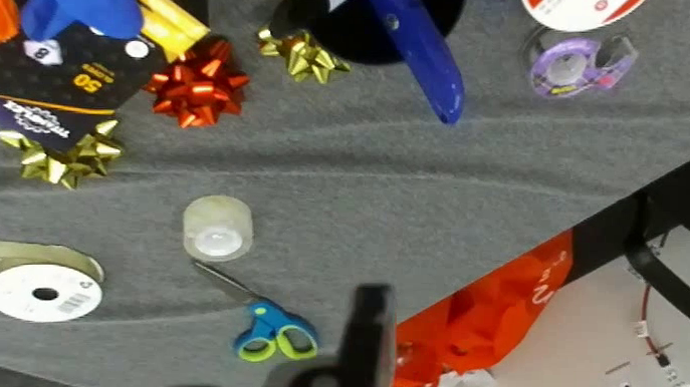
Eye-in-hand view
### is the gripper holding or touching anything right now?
no, the dark blurry gripper part at the bottom doesn't seem to be holding anything.

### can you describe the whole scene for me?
it's a grey cloth surface with gift wrapping supplies spread across it, like shiny bows, tape, ribbon spools and a pair of scissors. a black package with blue and yellow items sits in the top left corner. past the edge of the cloth at the lower right there's a crumpled red bag and some wiring on a pale surface.

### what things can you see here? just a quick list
gift bows, clear tape, scissors, ribbon spools, purple tape dispenser, blue-handled tool, red bag

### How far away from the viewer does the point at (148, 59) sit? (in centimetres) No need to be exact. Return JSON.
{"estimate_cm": 44}

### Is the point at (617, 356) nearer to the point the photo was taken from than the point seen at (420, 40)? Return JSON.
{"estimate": false}

